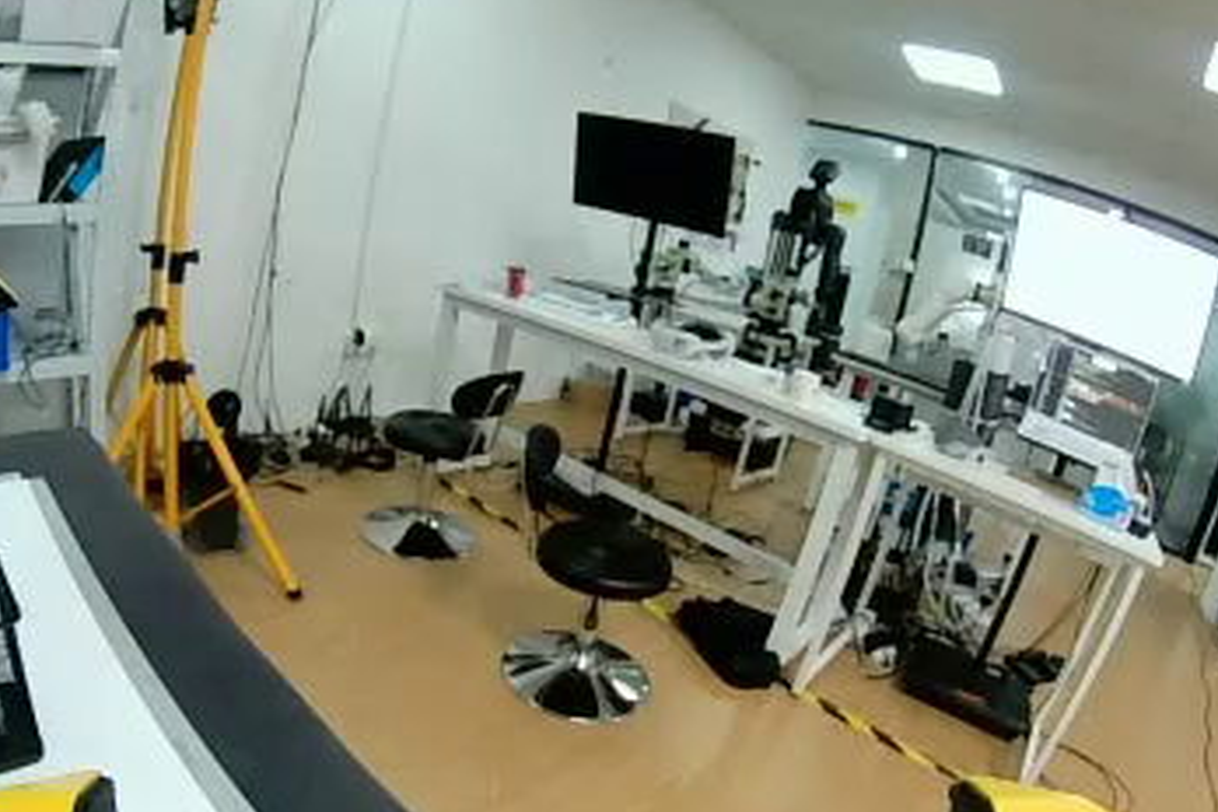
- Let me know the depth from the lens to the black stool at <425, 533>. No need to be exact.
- about 229 cm
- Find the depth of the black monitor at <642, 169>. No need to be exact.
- about 237 cm
